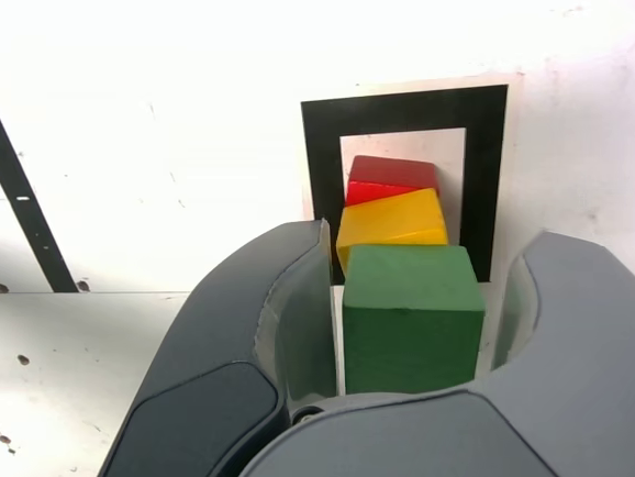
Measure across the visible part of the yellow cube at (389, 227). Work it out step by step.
Physical size ≈ 4.0 cm
Edge pixels: (337, 241), (440, 214)
Size in pixels = √((440 − 337)² + (241 − 214)²) = 106 px
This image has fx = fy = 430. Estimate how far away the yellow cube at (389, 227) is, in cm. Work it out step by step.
Depth = focal length × physical size ÷ size in pixels = 430 × 4.0 ÷ 106 = 16.2 cm
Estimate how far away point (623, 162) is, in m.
0.206
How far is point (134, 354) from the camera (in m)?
0.312
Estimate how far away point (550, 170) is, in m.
0.213
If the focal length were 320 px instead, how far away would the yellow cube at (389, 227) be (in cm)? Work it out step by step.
Depth = focal length × physical size ÷ size in pixels = 320 × 4.0 ÷ 106 = 12.1 cm
